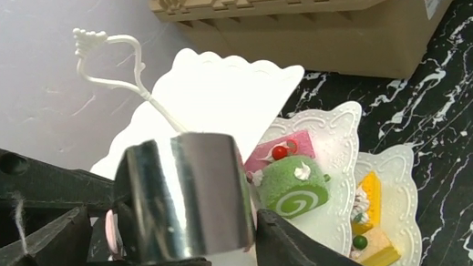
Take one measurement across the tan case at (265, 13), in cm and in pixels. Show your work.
Physical span ≈ 43.9 cm
Edges: (155, 13), (444, 13)
Span in the image = 444 − 155 = 289 px
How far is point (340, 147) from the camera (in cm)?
36.1
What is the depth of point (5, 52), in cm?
65.2
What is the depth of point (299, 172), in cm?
33.3
